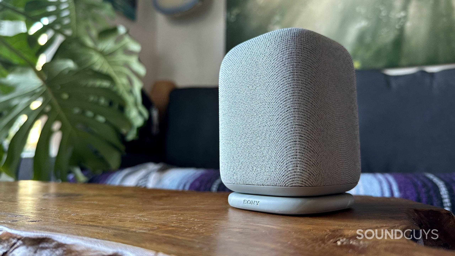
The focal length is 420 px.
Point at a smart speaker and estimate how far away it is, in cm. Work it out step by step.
Position in the image: (289, 122)
Edges: (283, 29), (294, 212)
Span in the image = sqrt((294 - 283)^2 + (212 - 29)^2) = 183 px
True span: about 12.2 cm
Distance = focal length * true span / span in the image = 420 * 12.2 / 183 = 28.0 cm
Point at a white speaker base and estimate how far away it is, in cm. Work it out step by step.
Position in the image: (291, 190)
Edges: (224, 184), (352, 188)
Span in the image = sqrt((352 - 224)^2 + (188 - 184)^2) = 128 px
True span: about 8.4 cm
Distance = focal length * true span / span in the image = 420 * 8.4 / 128 = 27.6 cm
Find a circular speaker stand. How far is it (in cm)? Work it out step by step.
Position in the image: (291, 203)
Edges: (229, 202), (352, 203)
Span in the image = sqrt((352 - 229)^2 + (203 - 202)^2) = 123 px
True span: about 8.1 cm
Distance = focal length * true span / span in the image = 420 * 8.1 / 123 = 27.7 cm
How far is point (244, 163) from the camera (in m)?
0.293
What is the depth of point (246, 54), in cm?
29.7
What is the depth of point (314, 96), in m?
0.274
